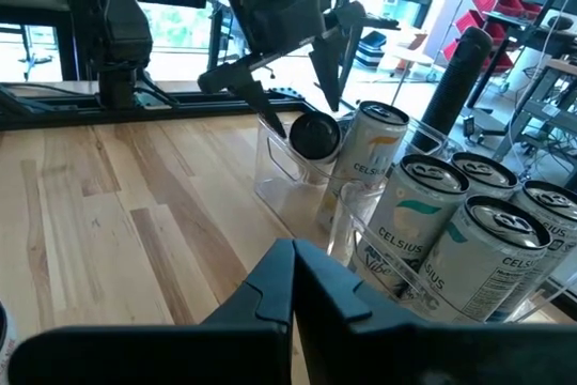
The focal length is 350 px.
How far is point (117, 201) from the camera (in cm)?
41.5
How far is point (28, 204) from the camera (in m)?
0.384
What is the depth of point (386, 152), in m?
0.341
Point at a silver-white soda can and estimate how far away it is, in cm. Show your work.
Pixel: (423, 196)
Endpoints: (378, 202), (434, 240)
Span in the image = √((434 − 378)² + (240 − 202)²) = 68 px
True span ≈ 5.0 cm
Distance = focal length × true span / span in the image = 350 × 5.0 / 68 = 25.7 cm
